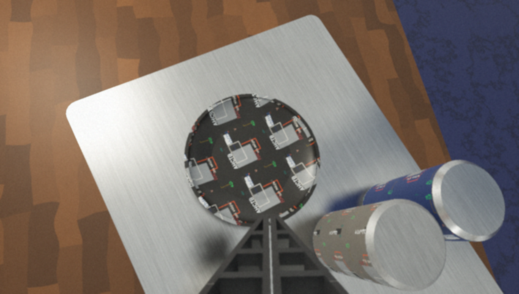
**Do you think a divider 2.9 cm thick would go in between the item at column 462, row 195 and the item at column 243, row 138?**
yes

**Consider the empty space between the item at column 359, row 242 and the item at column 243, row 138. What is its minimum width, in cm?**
2.6 cm

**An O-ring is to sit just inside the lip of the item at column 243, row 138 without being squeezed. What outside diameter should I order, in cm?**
14.4 cm

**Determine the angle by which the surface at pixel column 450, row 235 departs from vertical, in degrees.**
0°

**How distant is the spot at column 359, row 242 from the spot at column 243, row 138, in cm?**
17.4 cm

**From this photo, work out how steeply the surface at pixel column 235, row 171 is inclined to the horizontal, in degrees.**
0°

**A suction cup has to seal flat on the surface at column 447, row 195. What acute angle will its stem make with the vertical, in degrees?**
0°

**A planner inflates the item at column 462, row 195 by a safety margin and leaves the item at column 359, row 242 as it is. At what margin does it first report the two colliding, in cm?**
0.5 cm

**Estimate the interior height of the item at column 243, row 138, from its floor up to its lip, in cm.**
1.6 cm

